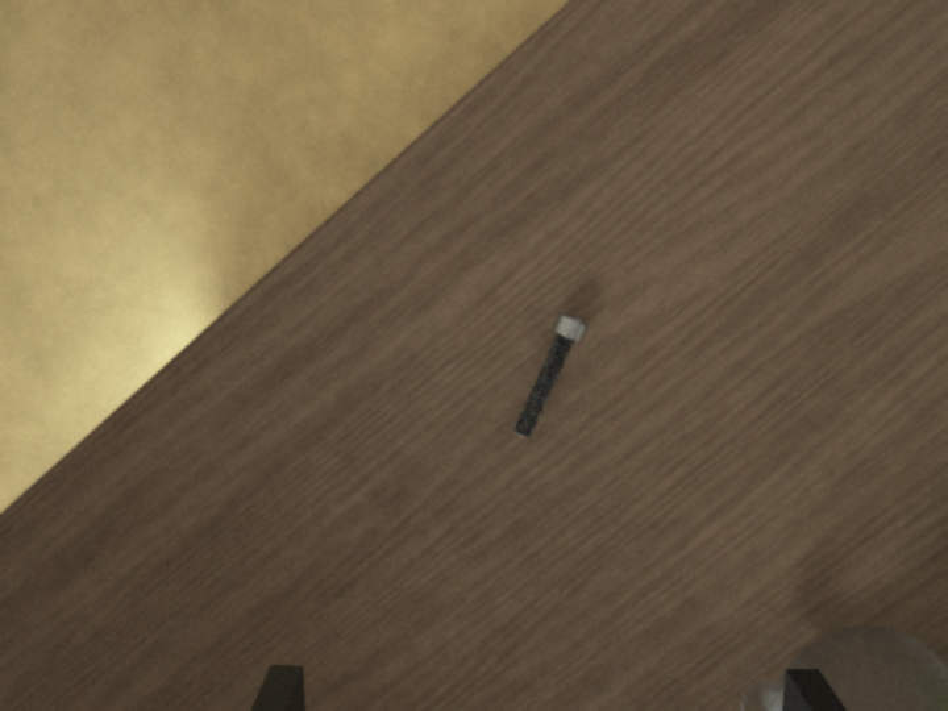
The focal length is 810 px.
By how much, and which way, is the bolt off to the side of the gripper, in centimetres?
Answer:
right by 1.6 cm
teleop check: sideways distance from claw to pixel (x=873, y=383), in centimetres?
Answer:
right by 14.4 cm
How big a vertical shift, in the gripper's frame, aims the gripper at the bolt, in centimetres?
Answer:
up by 1.1 cm
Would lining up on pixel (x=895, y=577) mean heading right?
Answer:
yep
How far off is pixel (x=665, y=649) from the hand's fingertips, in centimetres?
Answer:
22.7 cm
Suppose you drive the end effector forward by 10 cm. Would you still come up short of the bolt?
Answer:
yep
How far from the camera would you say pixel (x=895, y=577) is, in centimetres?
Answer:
33.4 cm
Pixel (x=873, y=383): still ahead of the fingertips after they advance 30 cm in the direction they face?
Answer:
nope
